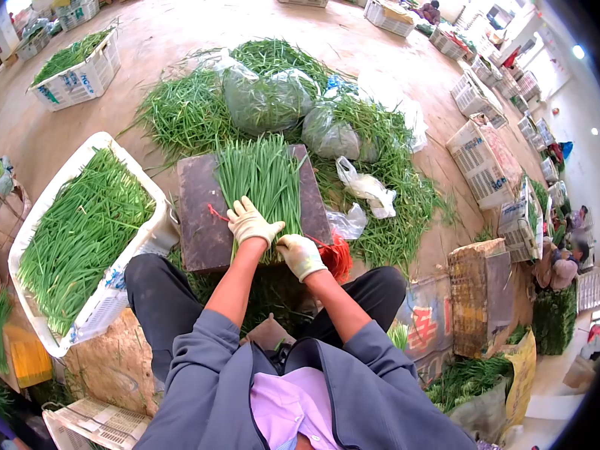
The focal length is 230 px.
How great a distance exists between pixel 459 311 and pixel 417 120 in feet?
3.817

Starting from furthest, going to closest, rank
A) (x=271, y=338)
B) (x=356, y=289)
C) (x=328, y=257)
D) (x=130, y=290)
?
1. (x=328, y=257)
2. (x=271, y=338)
3. (x=356, y=289)
4. (x=130, y=290)

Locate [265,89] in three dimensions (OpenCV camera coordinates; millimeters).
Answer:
(-130, -558, 818)

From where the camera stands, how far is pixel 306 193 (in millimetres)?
735

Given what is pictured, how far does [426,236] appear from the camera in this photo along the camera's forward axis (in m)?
1.161

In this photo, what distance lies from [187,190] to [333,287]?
506mm

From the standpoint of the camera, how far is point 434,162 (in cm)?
133.8

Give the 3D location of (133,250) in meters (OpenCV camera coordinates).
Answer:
(-0.422, 0.065, 0.471)

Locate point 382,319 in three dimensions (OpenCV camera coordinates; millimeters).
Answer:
(208, 231, 512)

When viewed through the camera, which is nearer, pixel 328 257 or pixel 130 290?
pixel 130 290

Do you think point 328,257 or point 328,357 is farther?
point 328,257

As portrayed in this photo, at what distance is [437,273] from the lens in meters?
1.099

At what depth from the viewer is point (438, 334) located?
1019mm

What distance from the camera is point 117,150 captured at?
1.769ft

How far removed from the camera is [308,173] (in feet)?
2.483

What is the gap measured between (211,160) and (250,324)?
594mm

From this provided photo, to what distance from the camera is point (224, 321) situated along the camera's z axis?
0.376 m

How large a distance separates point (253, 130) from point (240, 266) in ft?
2.432

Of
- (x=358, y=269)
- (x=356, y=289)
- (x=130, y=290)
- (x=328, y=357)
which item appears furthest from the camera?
(x=358, y=269)

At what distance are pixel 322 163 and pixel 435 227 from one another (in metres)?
0.759

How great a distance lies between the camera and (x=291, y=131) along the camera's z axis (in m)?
1.035

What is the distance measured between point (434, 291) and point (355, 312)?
0.901 metres
